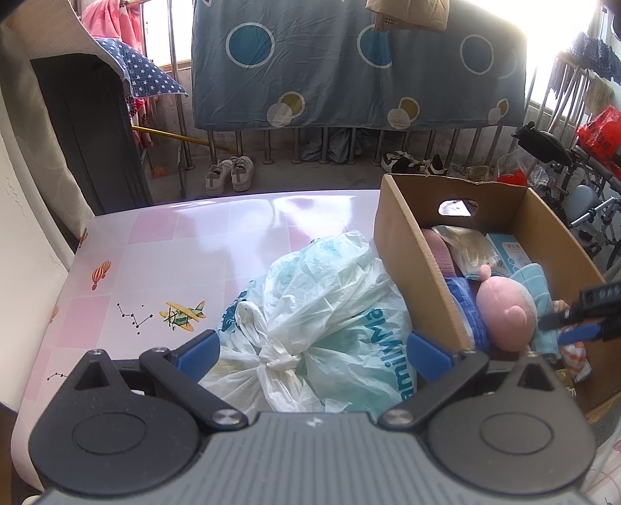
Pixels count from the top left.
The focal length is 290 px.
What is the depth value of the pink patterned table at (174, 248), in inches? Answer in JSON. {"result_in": 17.1}
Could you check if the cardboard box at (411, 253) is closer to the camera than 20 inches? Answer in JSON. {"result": true}
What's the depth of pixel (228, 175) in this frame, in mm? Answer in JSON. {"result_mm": 1258}
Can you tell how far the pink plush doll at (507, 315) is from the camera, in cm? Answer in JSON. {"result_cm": 27.0}
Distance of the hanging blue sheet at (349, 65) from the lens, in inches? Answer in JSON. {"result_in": 41.7}
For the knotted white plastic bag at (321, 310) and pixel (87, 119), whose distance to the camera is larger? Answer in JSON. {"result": "pixel (87, 119)"}
